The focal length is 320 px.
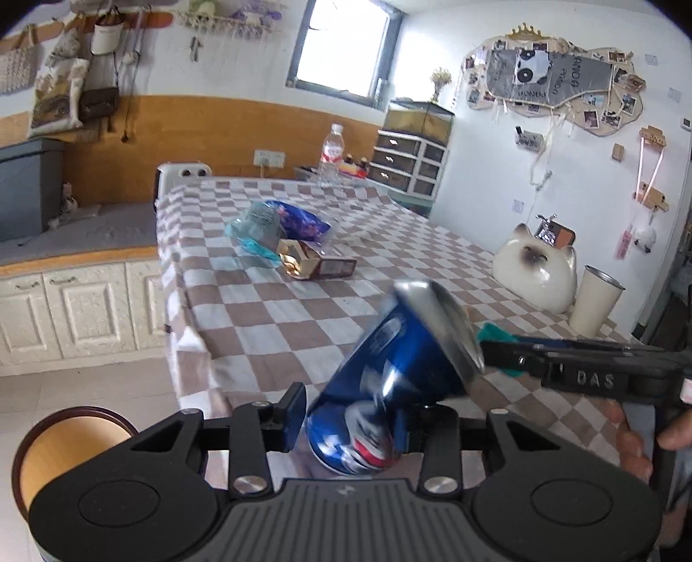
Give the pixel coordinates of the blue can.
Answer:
[389,381]

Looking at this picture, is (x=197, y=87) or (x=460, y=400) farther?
(x=197, y=87)

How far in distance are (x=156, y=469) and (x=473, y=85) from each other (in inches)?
67.80

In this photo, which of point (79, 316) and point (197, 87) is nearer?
point (79, 316)

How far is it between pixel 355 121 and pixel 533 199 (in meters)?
1.113

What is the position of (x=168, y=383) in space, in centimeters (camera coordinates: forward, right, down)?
(108.1, -67.5, 25.5)

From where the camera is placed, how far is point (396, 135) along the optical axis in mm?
1372

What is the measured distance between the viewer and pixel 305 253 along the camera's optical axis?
37.0 cm

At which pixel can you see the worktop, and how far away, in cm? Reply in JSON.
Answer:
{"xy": [277, 320], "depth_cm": 27.9}

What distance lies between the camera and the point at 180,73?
103.1cm

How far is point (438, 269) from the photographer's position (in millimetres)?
515

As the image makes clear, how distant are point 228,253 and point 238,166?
132.2 cm

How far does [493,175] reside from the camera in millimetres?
1216

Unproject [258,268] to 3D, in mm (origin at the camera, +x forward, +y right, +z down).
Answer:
(364, -102, -55)

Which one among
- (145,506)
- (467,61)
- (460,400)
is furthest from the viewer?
(467,61)

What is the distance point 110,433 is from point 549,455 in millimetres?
552

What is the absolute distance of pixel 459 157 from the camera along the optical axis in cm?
134.7

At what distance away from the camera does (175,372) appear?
20.6 cm

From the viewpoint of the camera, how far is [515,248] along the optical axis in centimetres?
50.3
